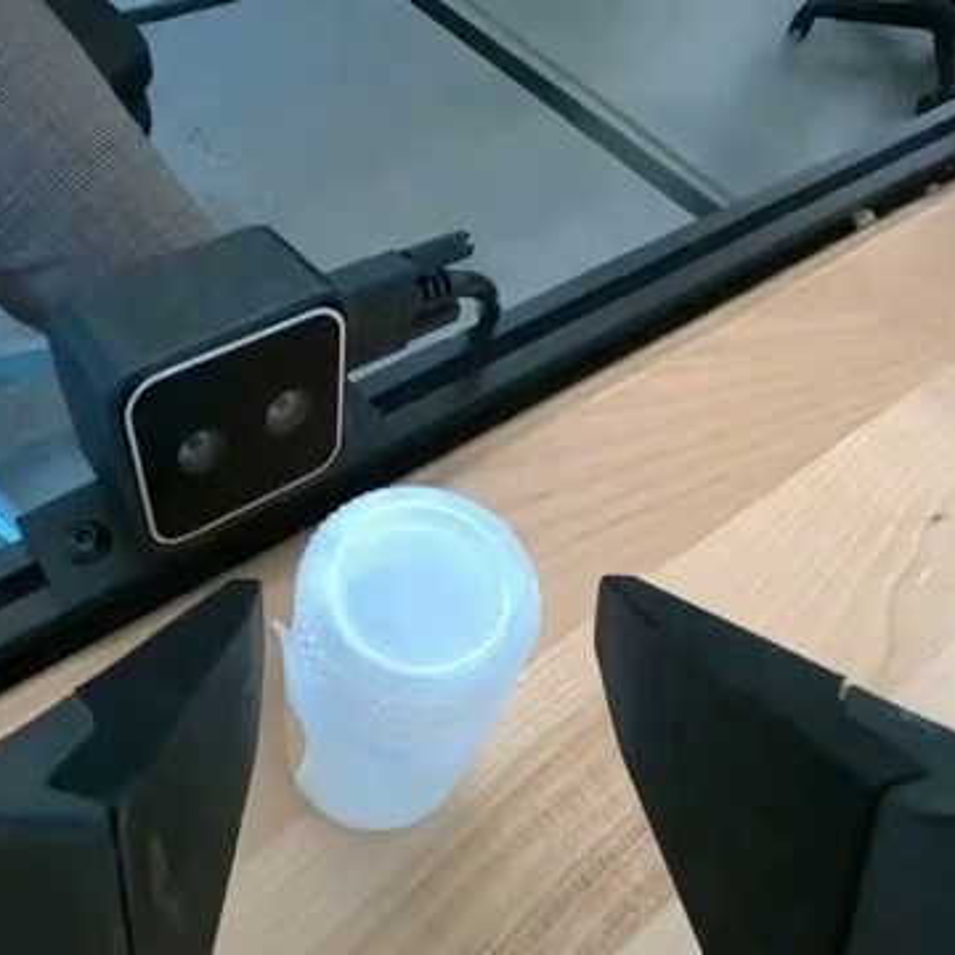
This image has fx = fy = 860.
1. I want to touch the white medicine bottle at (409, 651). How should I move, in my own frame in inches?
Left 0.2 in, down 0.2 in, back 0.1 in.
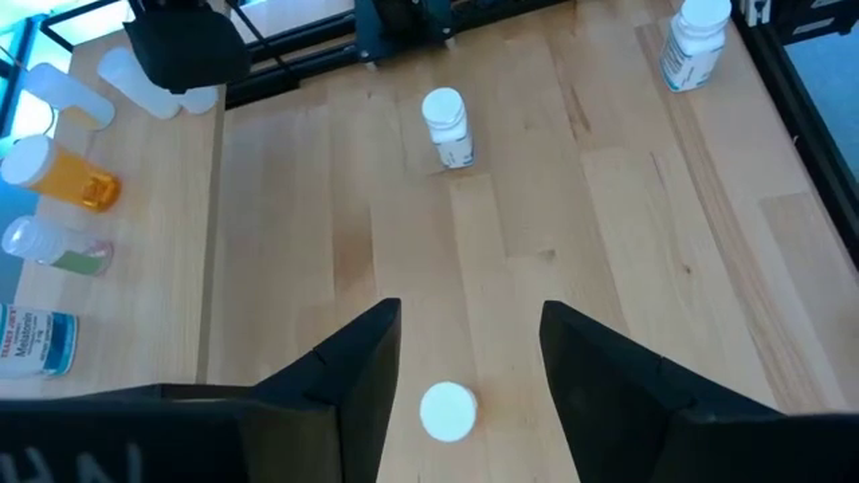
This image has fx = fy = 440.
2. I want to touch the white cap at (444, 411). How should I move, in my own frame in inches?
Left 0.1 in, down 7.3 in, forward 7.1 in.
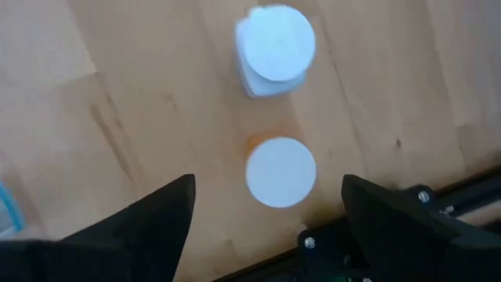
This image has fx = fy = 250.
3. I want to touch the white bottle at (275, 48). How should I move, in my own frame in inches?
Right 0.1 in, up 2.1 in, forward 1.6 in.
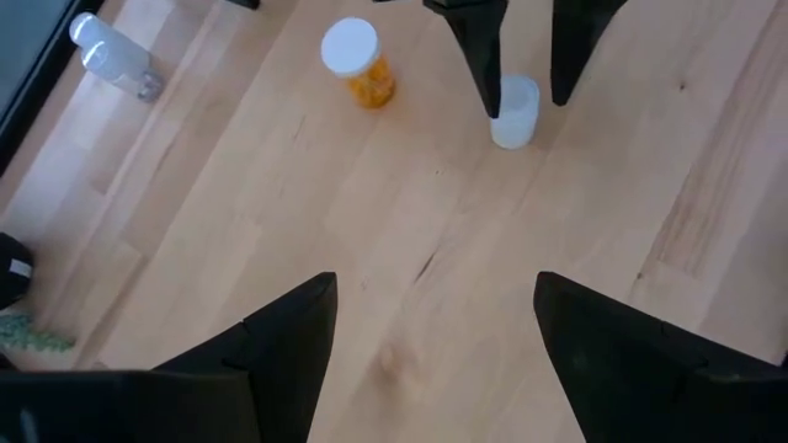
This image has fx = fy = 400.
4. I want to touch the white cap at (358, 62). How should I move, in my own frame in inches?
Left 1.6 in, up 2.7 in, forward 8.6 in.
